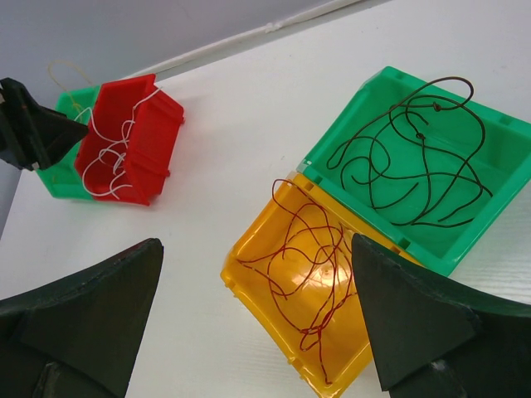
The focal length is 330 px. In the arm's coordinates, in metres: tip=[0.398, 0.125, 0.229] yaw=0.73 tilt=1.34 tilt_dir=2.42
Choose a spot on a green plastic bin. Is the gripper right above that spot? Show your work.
Green plastic bin: at (502, 163)
Going straight down, the gripper lands at: (361, 298)
Offset right in the picture ≈ 0.136 m
Offset up in the picture ≈ 0.095 m
Picture right, in the arm's axes = (cos(yaw), sin(yaw)) = (cos(0.73), sin(0.73)) = (0.745, 0.667)
Picture up, in the arm's axes = (-sin(yaw), cos(yaw)) = (-0.667, 0.745)
Move = offset right × picture right + offset up × picture up = 0.136 × (0.745, 0.667) + 0.095 × (-0.667, 0.745) = (0.038, 0.161) m
Target = tip + move = (0.398, 0.125) + (0.038, 0.161) = (0.436, 0.286) m
Length of the move = √(0.038² + 0.161²) = 0.165 m
Lined up (within 0.02 m)? 0.165 ≥ 0.02, so no
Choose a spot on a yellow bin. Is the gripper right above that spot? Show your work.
Yellow bin: at (292, 269)
Going straight down, the gripper lands at: (361, 298)
Offset right in the picture ≈ -0.067 m
Offset up in the picture ≈ 0.035 m
Picture right, in the arm's axes = (cos(yaw), sin(yaw)) = (cos(0.73), sin(0.73)) = (0.745, 0.667)
Picture up, in the arm's axes = (-sin(yaw), cos(yaw)) = (-0.667, 0.745)
Move = offset right × picture right + offset up × picture up = -0.067 × (0.745, 0.667) + 0.035 × (-0.667, 0.745) = (-0.073, -0.019) m
Target = tip + move = (0.398, 0.125) + (-0.073, -0.019) = (0.325, 0.106) m
Length of the move = √((-0.073)² + (-0.019)²) = 0.075 m
Lined up (within 0.02 m)? 0.075 ≥ 0.02, so no
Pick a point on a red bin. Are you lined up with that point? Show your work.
Red bin: at (159, 119)
Going straight down, the gripper lands at: (361, 298)
Offset right in the picture ≈ -0.242 m
Offset up in the picture ≈ 0.262 m
Picture right, in the arm's axes = (cos(yaw), sin(yaw)) = (cos(0.73), sin(0.73)) = (0.745, 0.667)
Picture up, in the arm's axes = (-sin(yaw), cos(yaw)) = (-0.667, 0.745)
Move = offset right × picture right + offset up × picture up = -0.242 × (0.745, 0.667) + 0.262 × (-0.667, 0.745) = (-0.355, 0.034) m
Target = tip + move = (0.398, 0.125) + (-0.355, 0.034) = (0.043, 0.159) m
Length of the move = √((-0.355)² + 0.034²) = 0.357 m
Lined up (within 0.02 m)? 0.357 ≥ 0.02, so no
